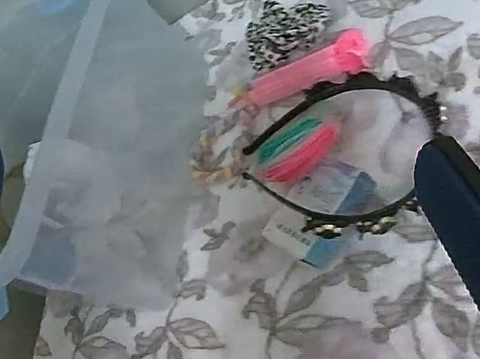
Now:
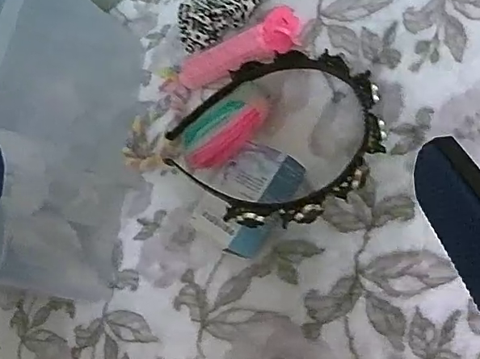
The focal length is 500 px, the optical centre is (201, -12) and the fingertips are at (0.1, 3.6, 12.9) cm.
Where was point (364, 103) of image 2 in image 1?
[432, 123]
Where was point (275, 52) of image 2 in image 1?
[346, 73]
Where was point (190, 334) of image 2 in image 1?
[258, 340]
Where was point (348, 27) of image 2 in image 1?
[415, 51]
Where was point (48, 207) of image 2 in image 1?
[117, 218]
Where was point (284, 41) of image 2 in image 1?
[356, 62]
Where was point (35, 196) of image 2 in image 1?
[101, 206]
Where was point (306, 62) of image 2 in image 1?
[375, 83]
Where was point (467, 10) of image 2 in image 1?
out of view
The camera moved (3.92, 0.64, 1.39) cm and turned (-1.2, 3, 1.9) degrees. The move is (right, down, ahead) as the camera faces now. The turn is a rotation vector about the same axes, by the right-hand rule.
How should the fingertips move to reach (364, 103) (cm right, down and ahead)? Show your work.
Same point in image 1: (432, 123)
Lens distortion: too large to triangulate
Estimated depth ≈ 29.7 cm
Right of the camera ≈ 10.3 cm
Down from the camera ≈ 7.2 cm
From the fingertips = (right, down, depth) - fingertips = (10.3, 7.2, 29.7) - (0.1, 3.6, 12.9) = (10.2, 3.6, 16.8) cm
Between the fingers? no
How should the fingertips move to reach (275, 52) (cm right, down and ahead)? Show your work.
Same point in image 1: (346, 73)
Lens distortion: too large to triangulate
Estimated depth ≈ 36.6 cm
Right of the camera = (x - centre x) × depth / focal length = (275 - 201) × 36.6 / 500 = 5.4 cm
Down from the camera = (y - centre y) × depth / focal length = (52 - (-12)) × 36.6 / 500 = 4.7 cm
From the fingertips = (right, down, depth) - fingertips = (5.4, 4.7, 36.6) - (0.1, 3.6, 12.9) = (5.3, 1.1, 23.7) cm
Between the fingers? no
